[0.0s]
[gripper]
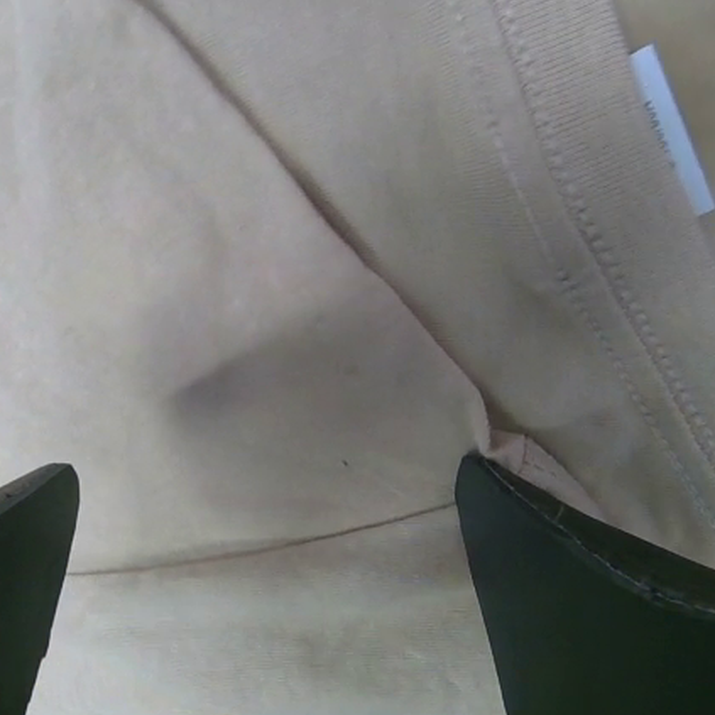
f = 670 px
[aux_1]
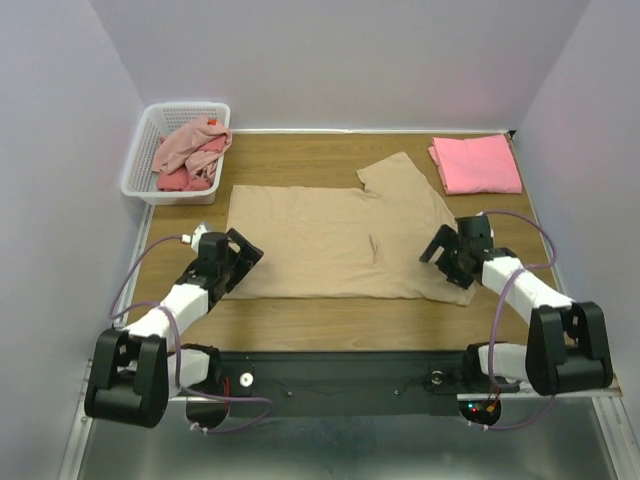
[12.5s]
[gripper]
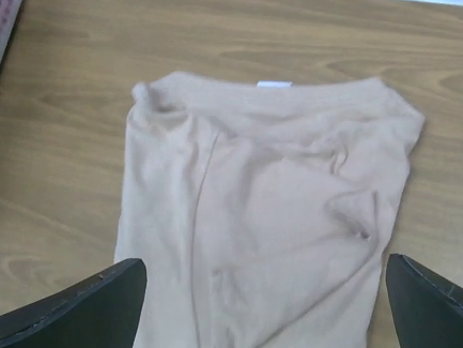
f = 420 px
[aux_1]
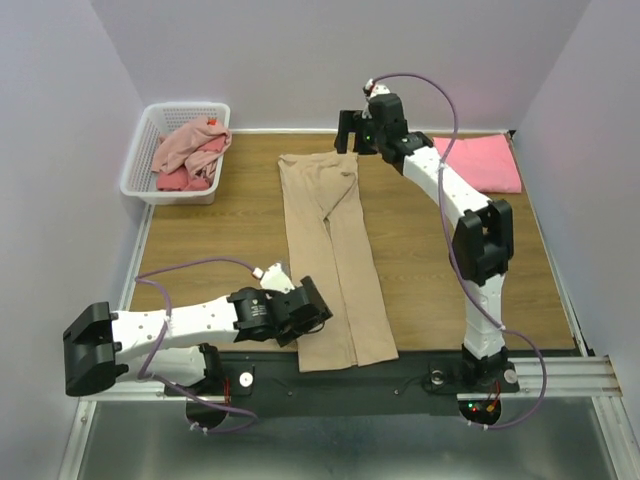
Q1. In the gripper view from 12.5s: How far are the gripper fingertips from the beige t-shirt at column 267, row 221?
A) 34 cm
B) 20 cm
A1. B

